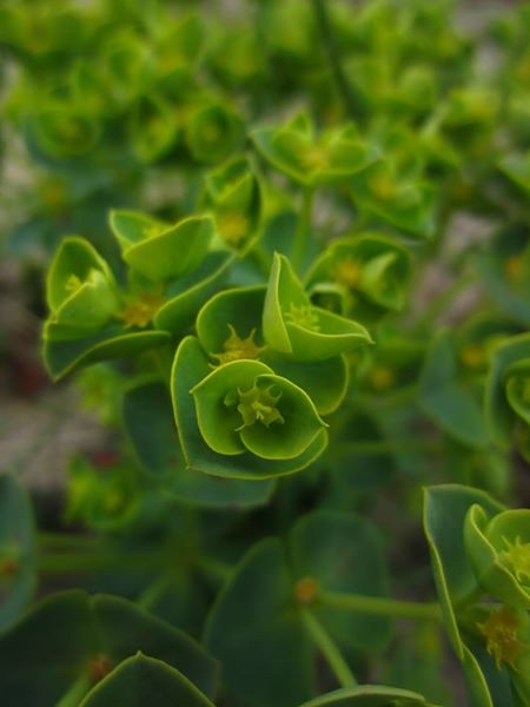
Comparing the green bract located at (313, 151) with the rosette of leaves located at (242, 417), the nearer to the camera is the rosette of leaves.
The yellow center of flower located at (238, 348) sits 12.3 centimeters from the camera.
In the comparison between the green leaf located at (451, 547) and the spot at pixel (280, 61), the closer to the camera is the green leaf located at (451, 547).
The camera depth at the green succulent leaf located at (94, 347) is 12.2 centimeters.
The distance from the camera to the spot at pixel (365, 463) is 17.4 centimeters.
Of the two, the spot at pixel (362, 281) and the spot at pixel (212, 121), the one nearest the camera is the spot at pixel (362, 281).
The direct distance between the spot at pixel (212, 121) and the green leaf located at (451, 547) works out to 7.0 centimeters.
